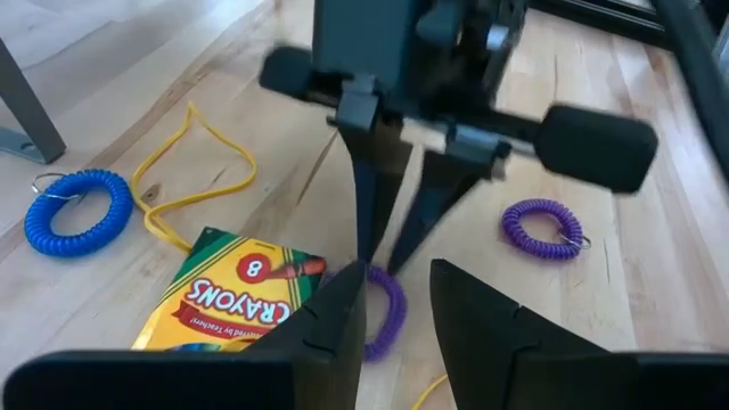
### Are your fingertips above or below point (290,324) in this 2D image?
above

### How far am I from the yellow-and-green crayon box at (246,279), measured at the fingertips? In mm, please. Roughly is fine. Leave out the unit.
108

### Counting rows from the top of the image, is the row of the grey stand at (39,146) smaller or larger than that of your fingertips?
smaller

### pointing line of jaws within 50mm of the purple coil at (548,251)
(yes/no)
no

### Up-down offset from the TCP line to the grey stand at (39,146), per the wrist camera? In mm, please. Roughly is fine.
17 up

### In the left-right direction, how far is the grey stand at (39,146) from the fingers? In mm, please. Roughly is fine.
201 left

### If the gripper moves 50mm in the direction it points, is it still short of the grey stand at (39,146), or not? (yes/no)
yes

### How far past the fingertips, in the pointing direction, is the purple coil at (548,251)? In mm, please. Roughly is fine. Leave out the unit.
118

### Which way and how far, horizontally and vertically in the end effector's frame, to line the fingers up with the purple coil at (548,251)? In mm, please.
106 right, 51 down

